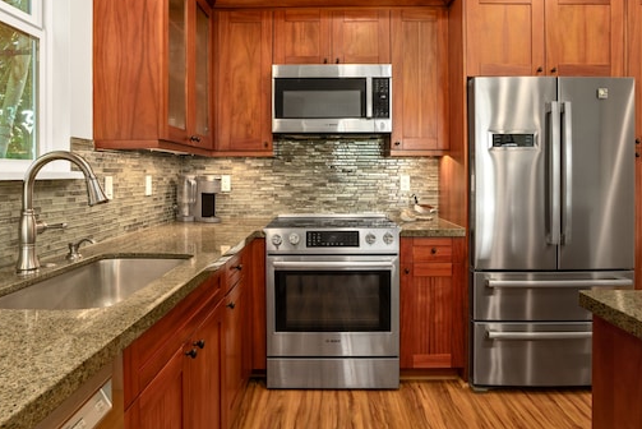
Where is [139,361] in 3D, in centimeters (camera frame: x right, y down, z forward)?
(-43, 35, 111)

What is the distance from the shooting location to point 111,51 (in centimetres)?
211

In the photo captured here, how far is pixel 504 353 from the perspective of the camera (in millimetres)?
2633

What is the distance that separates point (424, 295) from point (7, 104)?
7.34 ft

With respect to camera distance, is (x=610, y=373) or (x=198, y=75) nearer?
(x=610, y=373)

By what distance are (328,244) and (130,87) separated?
4.28ft

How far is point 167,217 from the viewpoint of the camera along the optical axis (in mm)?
3031

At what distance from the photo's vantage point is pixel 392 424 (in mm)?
2331

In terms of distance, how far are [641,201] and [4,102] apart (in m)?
3.26

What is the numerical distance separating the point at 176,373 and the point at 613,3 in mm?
3052

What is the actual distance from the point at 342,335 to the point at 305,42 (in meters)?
1.87

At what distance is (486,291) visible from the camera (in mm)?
2618

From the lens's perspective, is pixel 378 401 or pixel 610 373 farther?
pixel 378 401

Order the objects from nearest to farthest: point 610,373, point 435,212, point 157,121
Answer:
1. point 610,373
2. point 157,121
3. point 435,212

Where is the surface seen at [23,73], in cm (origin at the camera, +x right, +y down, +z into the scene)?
(-115, -55, 177)

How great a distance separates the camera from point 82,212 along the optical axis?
2.06m

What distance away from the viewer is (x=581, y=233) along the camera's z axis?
258cm

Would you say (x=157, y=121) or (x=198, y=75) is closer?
(x=157, y=121)

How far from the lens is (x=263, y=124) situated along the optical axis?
305 cm

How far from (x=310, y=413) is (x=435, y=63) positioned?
225cm

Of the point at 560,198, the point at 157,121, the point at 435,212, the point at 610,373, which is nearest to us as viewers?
the point at 610,373

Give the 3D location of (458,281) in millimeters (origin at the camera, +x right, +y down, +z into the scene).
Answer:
(814, 392, 2711)

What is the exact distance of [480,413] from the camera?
2.44 meters
